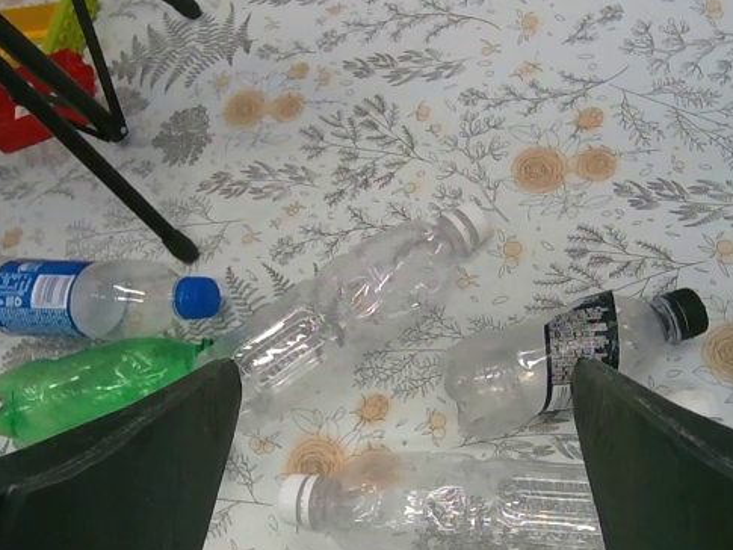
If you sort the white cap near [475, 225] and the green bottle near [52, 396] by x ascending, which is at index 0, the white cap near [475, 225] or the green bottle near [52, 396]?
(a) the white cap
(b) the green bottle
(b)

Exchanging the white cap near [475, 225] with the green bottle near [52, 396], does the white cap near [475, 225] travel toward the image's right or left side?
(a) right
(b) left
(b)

